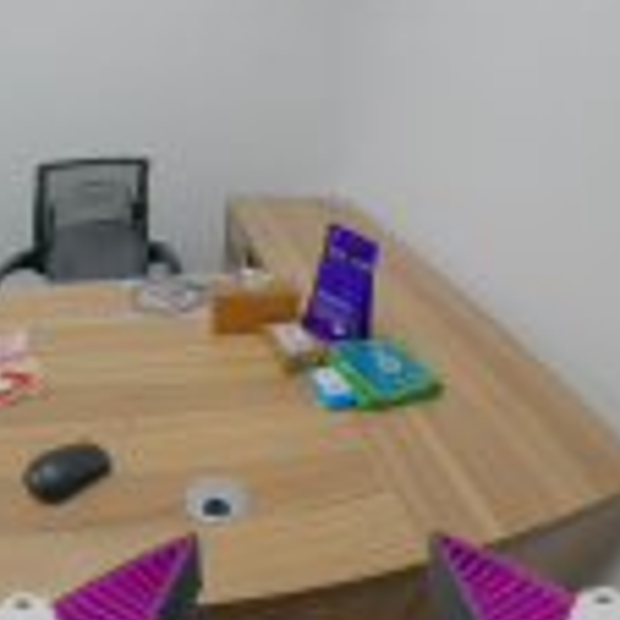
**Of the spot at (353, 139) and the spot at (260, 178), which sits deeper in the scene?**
the spot at (260, 178)

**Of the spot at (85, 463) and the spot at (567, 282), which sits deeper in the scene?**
the spot at (567, 282)

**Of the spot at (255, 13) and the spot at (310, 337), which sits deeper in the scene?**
the spot at (255, 13)

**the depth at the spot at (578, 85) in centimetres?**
78.5 cm

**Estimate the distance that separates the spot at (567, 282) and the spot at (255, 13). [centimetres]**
167.1 cm

